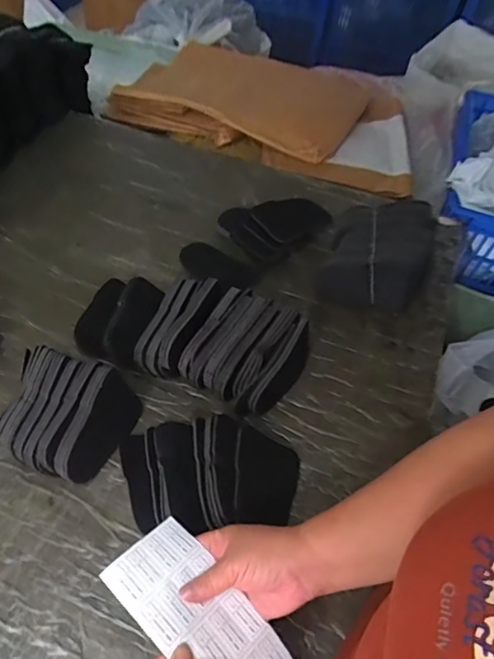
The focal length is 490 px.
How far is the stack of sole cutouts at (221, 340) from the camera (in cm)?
64.9
